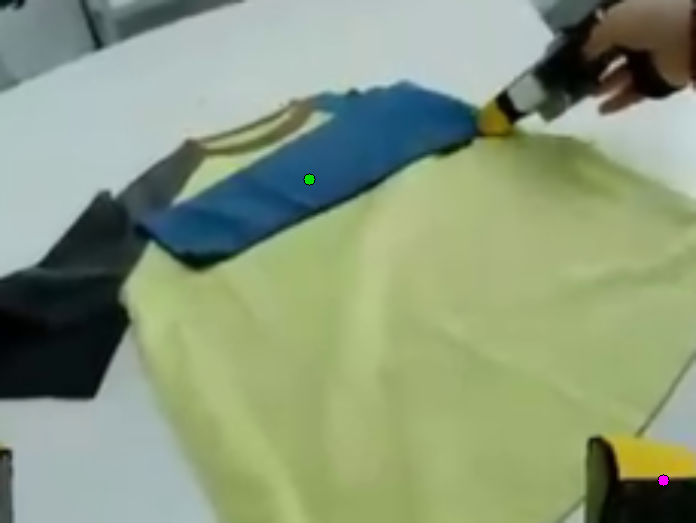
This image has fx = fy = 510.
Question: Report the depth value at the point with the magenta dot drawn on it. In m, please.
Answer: 0.078 m

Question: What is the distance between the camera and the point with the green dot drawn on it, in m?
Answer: 0.395 m

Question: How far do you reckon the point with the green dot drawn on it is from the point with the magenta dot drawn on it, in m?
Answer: 0.347 m

